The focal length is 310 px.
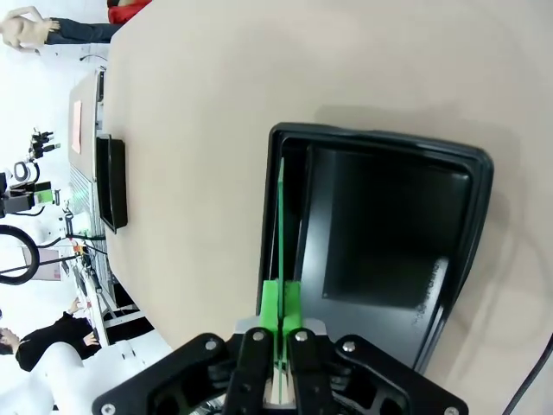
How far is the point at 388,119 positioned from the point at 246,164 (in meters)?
0.139

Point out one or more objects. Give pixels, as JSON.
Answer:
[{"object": "board", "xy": [281, 225]}]

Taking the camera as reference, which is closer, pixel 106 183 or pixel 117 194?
pixel 117 194

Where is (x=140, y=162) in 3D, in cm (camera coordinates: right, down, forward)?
(-22.1, -8.8, 46.8)

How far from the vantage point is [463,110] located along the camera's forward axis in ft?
0.459

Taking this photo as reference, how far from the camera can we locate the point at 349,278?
8.24 inches

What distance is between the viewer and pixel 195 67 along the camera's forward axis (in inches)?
12.51

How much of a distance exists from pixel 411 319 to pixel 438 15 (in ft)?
0.617

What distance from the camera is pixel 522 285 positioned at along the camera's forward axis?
0.126m

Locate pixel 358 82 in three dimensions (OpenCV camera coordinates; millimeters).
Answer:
(54, -87, 184)

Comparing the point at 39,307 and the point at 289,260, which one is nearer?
the point at 289,260

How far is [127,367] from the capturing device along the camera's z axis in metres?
0.648

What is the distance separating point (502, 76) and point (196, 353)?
0.622 feet

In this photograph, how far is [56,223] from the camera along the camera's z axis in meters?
1.419

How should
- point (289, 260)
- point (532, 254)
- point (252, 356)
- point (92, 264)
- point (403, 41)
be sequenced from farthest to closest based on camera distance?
point (92, 264), point (289, 260), point (403, 41), point (532, 254), point (252, 356)

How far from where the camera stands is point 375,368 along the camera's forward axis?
87mm

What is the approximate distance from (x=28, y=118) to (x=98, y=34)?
106.3cm

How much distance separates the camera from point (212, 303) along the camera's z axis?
0.356 metres
